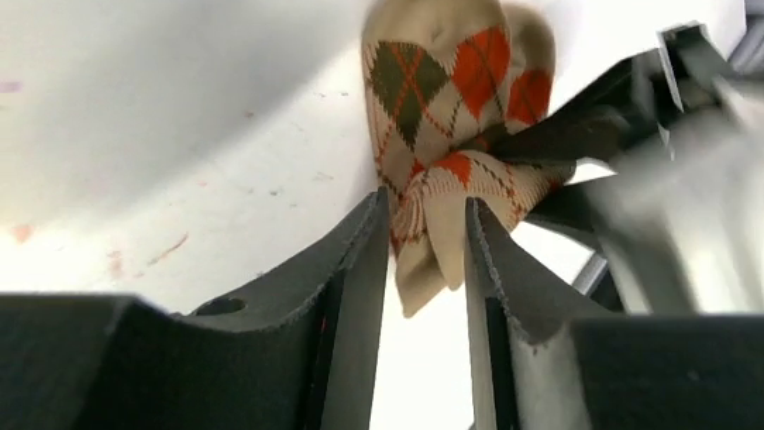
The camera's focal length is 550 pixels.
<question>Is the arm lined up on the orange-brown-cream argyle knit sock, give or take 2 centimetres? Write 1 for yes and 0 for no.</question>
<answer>0</answer>
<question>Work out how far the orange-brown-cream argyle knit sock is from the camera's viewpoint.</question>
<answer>24.7 centimetres.</answer>
